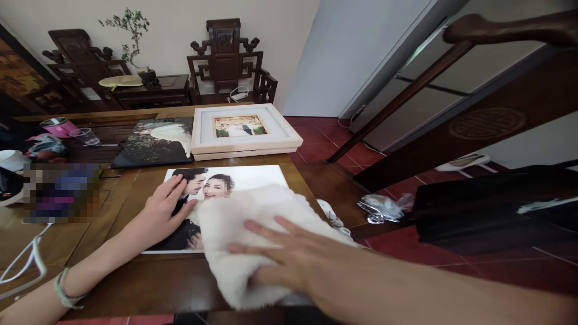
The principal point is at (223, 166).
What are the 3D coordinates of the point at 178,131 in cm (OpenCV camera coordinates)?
(-14.2, -14.6, 45.9)

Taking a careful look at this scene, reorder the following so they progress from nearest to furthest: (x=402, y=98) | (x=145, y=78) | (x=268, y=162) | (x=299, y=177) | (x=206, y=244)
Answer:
(x=206, y=244), (x=299, y=177), (x=268, y=162), (x=402, y=98), (x=145, y=78)

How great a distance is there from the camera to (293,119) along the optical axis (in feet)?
6.393

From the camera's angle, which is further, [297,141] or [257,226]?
[297,141]

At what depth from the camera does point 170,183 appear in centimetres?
27.8

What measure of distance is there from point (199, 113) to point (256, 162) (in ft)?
0.902

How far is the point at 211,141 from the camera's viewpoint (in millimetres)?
354

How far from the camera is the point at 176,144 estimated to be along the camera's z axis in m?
0.406

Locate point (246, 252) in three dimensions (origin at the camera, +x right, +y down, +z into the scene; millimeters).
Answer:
(29, 140, 176)

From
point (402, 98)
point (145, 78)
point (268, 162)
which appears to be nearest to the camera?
point (268, 162)

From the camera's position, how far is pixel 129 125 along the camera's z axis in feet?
2.156

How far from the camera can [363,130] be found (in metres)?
0.544

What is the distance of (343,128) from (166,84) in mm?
2105

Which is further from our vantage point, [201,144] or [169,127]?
[169,127]

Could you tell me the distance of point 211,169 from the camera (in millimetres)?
324

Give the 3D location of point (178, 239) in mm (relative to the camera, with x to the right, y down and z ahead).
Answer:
(-70, 152, 224)

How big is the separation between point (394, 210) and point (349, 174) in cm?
23.4

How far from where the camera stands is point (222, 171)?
0.318 m

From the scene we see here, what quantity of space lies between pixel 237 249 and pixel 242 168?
0.636 feet

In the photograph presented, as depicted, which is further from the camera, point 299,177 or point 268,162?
point 268,162

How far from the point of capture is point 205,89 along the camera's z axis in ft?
4.162

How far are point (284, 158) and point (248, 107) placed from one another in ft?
0.908

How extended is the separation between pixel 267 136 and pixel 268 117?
0.389 feet
